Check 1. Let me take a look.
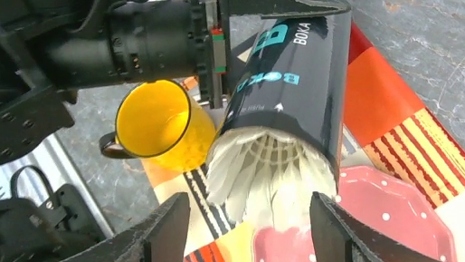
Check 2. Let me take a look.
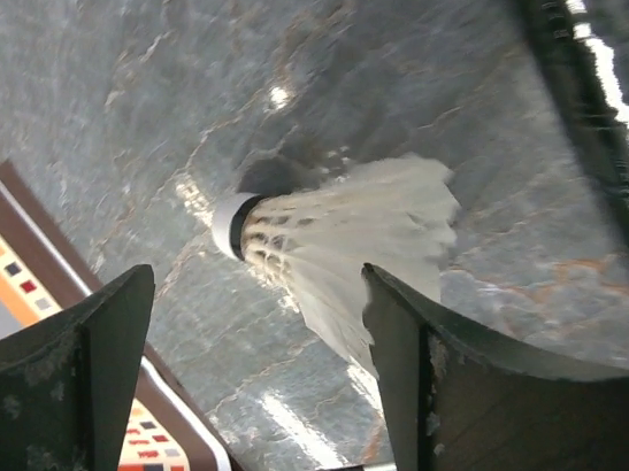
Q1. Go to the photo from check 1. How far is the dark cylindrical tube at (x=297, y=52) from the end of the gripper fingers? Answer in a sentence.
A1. I'd put it at 4.0 inches.

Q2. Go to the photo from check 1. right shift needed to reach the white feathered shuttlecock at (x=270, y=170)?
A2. Yes

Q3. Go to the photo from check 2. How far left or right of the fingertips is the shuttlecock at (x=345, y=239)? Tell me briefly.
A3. Looks like 1.1 inches to the right.

